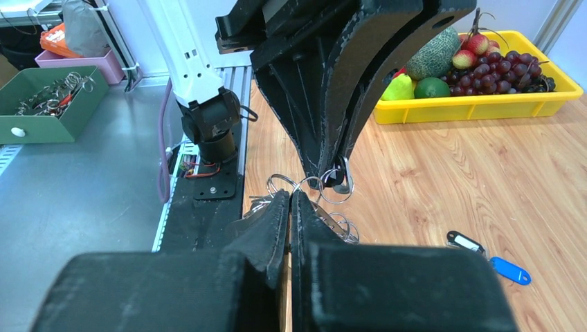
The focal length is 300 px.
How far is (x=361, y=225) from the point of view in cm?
45.0

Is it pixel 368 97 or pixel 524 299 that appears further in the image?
pixel 524 299

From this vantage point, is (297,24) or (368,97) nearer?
(297,24)

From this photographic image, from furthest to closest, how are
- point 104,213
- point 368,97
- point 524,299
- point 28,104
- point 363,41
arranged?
point 28,104
point 104,213
point 524,299
point 368,97
point 363,41

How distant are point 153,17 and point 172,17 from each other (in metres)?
0.022

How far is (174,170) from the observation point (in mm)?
545

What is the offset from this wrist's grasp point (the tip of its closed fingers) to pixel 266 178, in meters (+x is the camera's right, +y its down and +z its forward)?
(-0.036, 0.006, 0.374)

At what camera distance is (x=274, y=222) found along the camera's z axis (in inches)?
3.97

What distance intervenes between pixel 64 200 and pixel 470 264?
63.5 centimetres

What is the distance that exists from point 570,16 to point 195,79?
0.837 metres

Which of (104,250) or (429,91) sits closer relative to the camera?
(104,250)

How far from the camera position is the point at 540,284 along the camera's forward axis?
37.9cm

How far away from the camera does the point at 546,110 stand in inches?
21.93

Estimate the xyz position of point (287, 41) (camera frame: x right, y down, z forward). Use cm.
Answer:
(-0.1, -5.2, 12.6)

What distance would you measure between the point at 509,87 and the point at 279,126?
434 mm

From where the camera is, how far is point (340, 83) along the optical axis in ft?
0.391

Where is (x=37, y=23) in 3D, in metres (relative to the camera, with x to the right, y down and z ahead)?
(-0.884, -0.491, 1.029)

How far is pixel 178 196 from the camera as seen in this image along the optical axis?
19.74 inches

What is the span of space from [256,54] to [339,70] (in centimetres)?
6.3

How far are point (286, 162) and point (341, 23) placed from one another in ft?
1.452

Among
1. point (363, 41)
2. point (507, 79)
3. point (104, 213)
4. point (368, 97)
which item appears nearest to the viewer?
point (363, 41)

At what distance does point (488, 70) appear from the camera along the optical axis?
543mm

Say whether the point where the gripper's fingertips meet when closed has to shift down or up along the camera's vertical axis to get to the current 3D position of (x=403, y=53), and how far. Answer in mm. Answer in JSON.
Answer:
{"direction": "up", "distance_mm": 62}

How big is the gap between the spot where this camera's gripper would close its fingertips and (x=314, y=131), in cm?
4.2

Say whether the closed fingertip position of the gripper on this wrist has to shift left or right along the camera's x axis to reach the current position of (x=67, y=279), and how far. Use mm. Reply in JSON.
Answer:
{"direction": "left", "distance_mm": 19}

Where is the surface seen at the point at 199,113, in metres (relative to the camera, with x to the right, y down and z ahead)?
(-0.132, -0.073, 0.430)

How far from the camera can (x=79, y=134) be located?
0.617 metres
